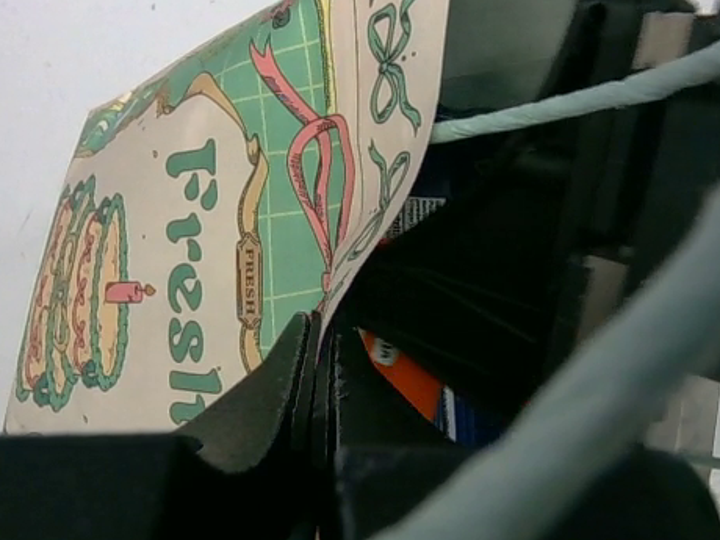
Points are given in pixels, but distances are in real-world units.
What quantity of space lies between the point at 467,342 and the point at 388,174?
49mm

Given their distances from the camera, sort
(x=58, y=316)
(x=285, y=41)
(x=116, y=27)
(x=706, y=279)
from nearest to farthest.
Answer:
1. (x=706, y=279)
2. (x=285, y=41)
3. (x=58, y=316)
4. (x=116, y=27)

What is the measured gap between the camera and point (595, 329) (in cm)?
12.2

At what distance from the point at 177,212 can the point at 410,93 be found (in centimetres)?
7.9

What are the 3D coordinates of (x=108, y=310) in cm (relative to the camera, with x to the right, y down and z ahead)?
(-7.7, 1.2, 18.7)

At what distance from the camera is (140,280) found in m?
0.18

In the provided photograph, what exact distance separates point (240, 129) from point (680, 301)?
118 mm

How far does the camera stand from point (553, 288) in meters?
0.13

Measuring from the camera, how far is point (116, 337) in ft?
0.61

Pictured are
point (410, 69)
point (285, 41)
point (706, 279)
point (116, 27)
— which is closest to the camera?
point (706, 279)

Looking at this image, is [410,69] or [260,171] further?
[260,171]

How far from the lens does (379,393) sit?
0.314 feet

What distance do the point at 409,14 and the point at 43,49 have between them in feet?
1.31

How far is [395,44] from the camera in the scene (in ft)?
0.47

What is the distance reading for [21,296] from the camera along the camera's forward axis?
41.0 cm

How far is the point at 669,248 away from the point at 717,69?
0.03 metres

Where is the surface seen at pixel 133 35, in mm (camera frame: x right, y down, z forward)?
(-163, -169, 431)

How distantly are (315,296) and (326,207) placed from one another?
0.074ft

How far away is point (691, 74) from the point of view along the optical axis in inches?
4.00

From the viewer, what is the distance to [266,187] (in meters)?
0.16

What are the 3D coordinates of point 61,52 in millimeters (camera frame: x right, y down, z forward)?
(-219, -160, 437)

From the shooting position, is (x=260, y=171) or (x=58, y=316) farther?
(x=58, y=316)

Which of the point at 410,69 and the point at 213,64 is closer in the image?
the point at 410,69
